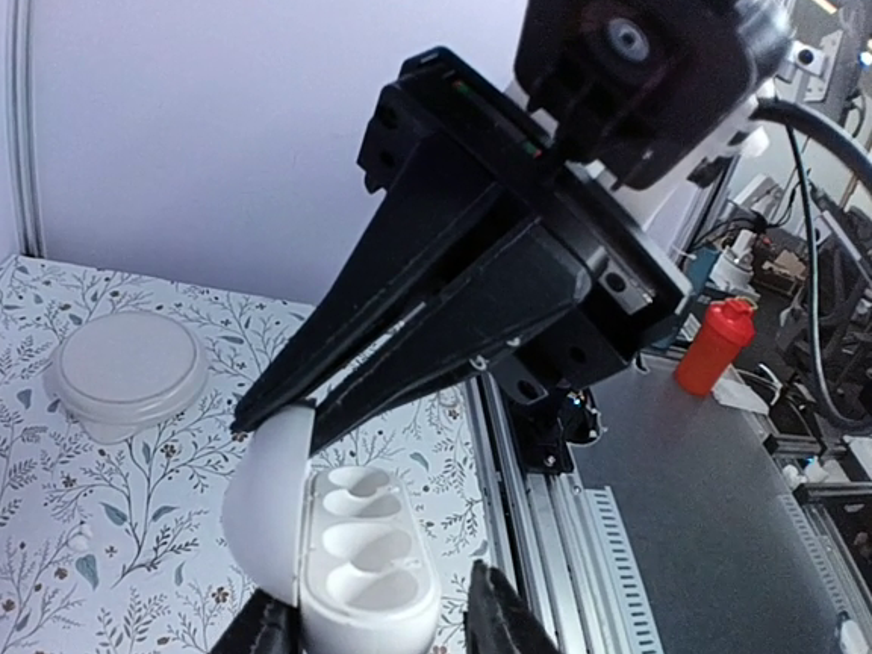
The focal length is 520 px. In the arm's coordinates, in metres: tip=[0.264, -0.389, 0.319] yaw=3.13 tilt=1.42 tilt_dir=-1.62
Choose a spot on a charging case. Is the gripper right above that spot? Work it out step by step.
Charging case: at (329, 542)
Where the gripper would land: (384, 589)
Gap right in the picture ≈ -0.013 m
Gap up in the picture ≈ 0.004 m
Picture right, in the arm's axes = (cos(yaw), sin(yaw)) = (cos(3.13), sin(3.13)) = (-1.000, 0.012)
Picture up, in the arm's axes = (-sin(yaw), cos(yaw)) = (-0.012, -1.000)
Move = gap right * picture right + gap up * picture up = -0.013 * (-1.000, 0.012) + 0.004 * (-0.012, -1.000) = (0.013, -0.004) m
Goal = tip + move = (0.264, -0.389) + (0.013, -0.004) = (0.277, -0.393) m
Distance to move = sqrt(0.013^2 + (-0.004)^2) = 0.014 m
Lined up (within 0.02 m)? 0.014 < 0.02, so yes
